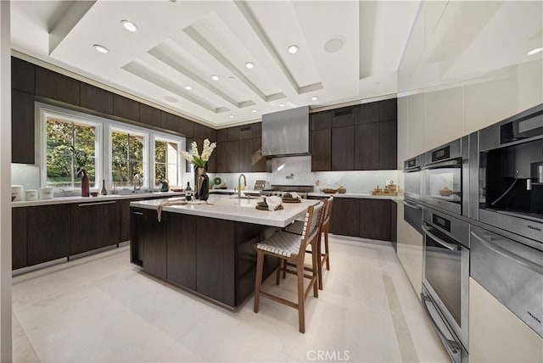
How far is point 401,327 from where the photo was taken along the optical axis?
4.73 feet

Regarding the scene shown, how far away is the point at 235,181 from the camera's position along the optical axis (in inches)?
219

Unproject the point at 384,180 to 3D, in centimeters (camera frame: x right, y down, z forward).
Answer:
(228, -3, 374)

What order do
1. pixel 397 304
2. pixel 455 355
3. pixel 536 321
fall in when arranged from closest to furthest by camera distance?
1. pixel 536 321
2. pixel 455 355
3. pixel 397 304

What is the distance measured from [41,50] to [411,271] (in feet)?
16.1

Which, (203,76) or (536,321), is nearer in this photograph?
(536,321)

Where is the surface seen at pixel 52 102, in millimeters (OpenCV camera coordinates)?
(-3079, -1114, 2604)

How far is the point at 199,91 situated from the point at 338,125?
2.74 meters

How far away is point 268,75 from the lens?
280cm

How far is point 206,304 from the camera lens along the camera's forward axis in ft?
5.53

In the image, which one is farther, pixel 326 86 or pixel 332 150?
pixel 332 150

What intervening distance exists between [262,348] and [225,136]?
4.91m

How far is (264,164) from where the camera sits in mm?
4789

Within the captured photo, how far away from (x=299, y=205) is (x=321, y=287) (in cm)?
88

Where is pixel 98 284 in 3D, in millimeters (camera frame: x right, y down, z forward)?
(-1866, 1114, 2004)

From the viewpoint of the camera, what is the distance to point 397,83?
116 inches

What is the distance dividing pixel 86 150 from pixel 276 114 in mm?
3613

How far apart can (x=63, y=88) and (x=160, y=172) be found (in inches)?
82.1

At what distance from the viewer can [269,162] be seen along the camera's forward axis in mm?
4863

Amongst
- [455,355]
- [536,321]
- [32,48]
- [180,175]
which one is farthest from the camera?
[180,175]

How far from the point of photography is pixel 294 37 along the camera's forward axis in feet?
6.76

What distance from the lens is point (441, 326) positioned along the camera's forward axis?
3.93 feet

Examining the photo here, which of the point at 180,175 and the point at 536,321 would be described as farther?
the point at 180,175
